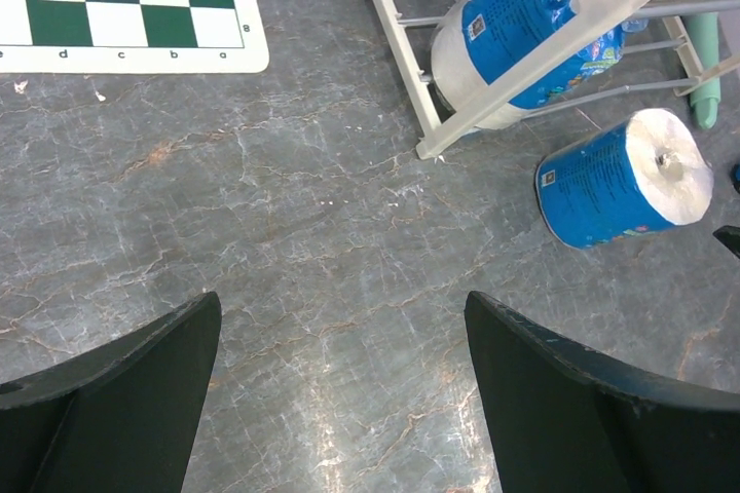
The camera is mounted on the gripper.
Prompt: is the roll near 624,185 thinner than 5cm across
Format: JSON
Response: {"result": false}

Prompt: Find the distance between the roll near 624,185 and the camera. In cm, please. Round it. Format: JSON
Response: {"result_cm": 37}

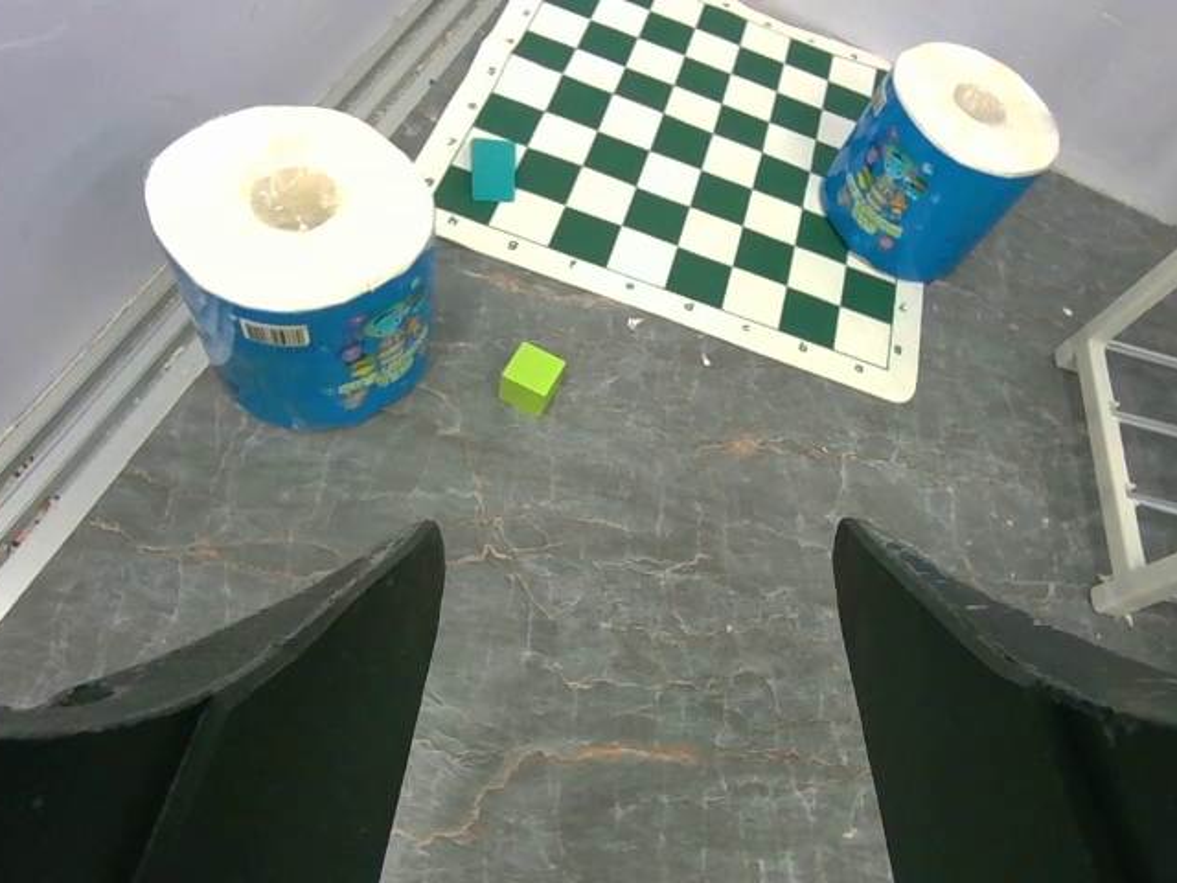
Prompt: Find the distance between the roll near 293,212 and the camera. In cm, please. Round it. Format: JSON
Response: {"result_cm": 32}

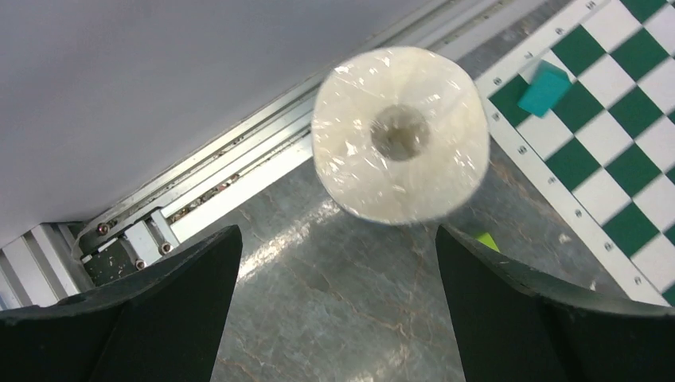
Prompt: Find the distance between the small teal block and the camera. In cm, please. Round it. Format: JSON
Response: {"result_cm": 29}

